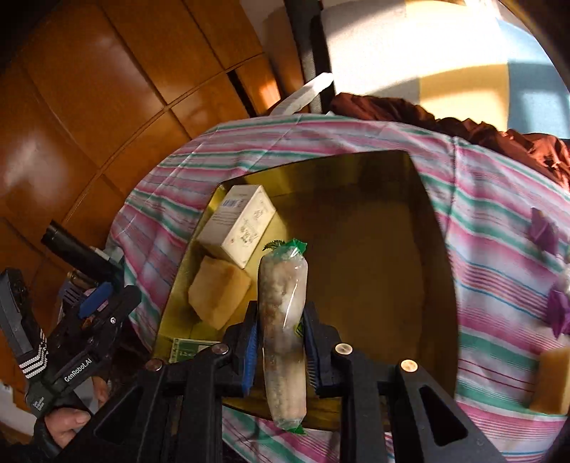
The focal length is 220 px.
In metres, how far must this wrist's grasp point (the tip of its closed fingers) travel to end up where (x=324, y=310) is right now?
0.094

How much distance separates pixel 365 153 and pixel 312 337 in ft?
0.761

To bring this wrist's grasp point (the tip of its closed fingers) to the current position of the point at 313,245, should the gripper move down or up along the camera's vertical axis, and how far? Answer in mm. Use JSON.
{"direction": "up", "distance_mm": 41}

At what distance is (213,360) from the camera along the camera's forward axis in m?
0.070

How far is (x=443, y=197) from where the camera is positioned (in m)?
0.214

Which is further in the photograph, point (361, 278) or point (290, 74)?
point (290, 74)

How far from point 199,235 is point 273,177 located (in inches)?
5.14

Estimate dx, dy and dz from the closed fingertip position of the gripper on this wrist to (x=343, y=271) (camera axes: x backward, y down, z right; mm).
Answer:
(-94, -12, 65)

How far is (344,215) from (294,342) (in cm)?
20.1

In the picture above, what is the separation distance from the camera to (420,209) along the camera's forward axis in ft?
0.657

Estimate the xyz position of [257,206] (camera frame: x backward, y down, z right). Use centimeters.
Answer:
(-27.5, -5.4, -3.0)

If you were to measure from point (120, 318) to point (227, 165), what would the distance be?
40.9cm

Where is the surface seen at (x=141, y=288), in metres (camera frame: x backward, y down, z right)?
(-0.328, 0.070, -0.246)

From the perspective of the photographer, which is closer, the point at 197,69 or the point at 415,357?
the point at 415,357

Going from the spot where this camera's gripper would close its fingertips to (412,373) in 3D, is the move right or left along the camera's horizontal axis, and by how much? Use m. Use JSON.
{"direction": "right", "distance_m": 0.046}

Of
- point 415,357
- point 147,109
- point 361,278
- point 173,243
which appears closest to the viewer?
point 415,357

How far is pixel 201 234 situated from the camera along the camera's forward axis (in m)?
0.262

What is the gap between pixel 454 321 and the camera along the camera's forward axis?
11.4 centimetres

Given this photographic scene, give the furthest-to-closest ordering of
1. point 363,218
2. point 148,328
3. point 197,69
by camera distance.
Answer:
point 197,69, point 148,328, point 363,218

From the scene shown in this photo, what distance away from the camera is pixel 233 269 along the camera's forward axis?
0.233 meters

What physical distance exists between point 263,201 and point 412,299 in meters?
0.213

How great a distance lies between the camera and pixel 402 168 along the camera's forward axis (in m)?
0.232

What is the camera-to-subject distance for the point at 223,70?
0.811 m

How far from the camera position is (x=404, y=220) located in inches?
8.82

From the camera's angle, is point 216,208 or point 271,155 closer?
point 216,208

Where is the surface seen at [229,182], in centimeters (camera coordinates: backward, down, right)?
(-31.7, -10.1, -7.7)

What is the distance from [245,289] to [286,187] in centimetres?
15.8
